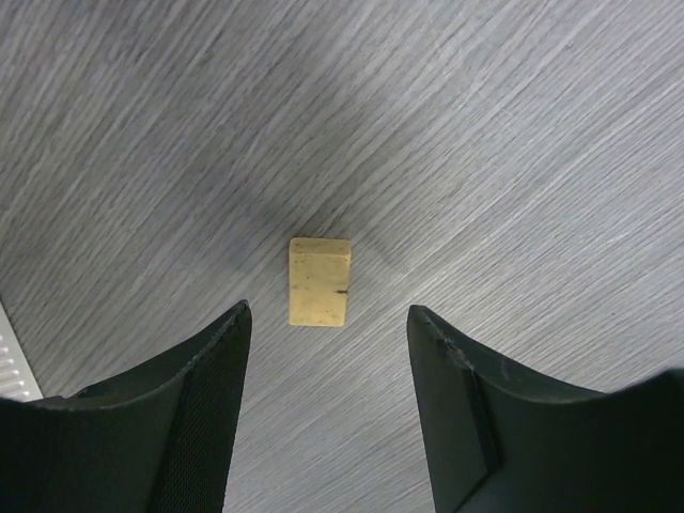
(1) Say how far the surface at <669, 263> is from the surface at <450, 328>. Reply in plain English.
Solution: roughly 11.7 centimetres
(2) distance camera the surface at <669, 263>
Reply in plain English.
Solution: The camera is 16.9 centimetres from the surface at <669, 263>.
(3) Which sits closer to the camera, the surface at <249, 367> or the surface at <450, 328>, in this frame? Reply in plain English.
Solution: Should be the surface at <450, 328>.
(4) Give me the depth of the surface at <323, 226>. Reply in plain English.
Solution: 15.5 centimetres.
